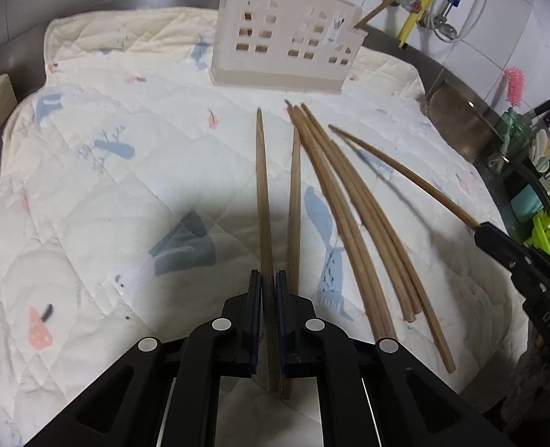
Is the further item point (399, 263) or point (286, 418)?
point (399, 263)

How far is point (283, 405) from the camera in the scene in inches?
3.96

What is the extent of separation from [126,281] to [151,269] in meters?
0.018

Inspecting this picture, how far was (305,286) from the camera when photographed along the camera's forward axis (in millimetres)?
143

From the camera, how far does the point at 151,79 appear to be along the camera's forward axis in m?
0.226

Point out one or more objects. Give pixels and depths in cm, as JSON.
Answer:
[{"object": "holder", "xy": [286, 44], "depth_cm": 21.8}, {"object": "quilted mat", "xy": [111, 207], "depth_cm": 13.6}]

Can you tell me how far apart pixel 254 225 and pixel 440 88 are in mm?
458

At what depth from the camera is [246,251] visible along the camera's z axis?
146 mm

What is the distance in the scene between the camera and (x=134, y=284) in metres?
0.117

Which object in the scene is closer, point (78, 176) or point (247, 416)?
point (247, 416)

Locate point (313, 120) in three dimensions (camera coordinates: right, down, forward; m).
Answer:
(0.042, -0.109, 0.235)

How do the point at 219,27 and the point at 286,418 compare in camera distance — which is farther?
the point at 219,27

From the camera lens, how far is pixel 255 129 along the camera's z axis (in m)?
0.212

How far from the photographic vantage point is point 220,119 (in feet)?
0.690

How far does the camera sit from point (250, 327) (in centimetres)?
8.0

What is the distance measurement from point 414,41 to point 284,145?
0.501 metres

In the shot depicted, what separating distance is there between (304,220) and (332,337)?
104mm

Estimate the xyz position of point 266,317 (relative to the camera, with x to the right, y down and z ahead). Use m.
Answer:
(-0.005, 0.051, 0.123)
